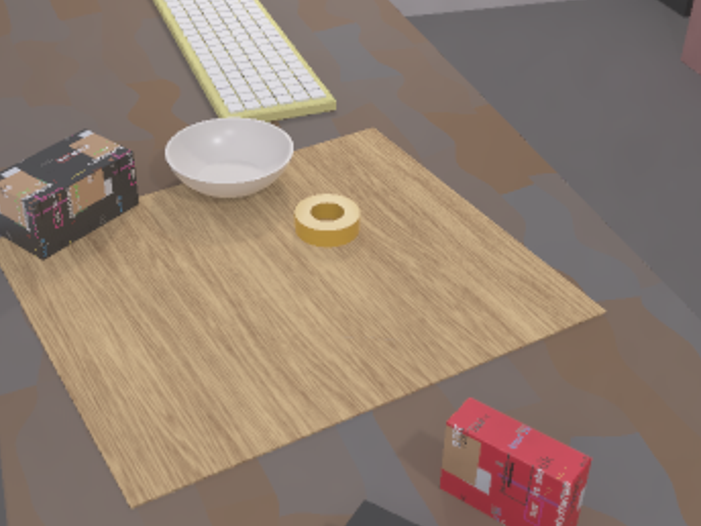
Input: Estimate how far from the lens the surface at (669,294) is. (Unit: inches)
Output: 36.2
Input: What's the depth to the box at (62,192) in inches?
Output: 36.2
Input: Distance of the keyboard at (237,47) from camera < 120 in?
Output: yes
Input: Which one's nearer, the surface at (538,388) or the surface at (430,131)?
Output: surface at (538,388)
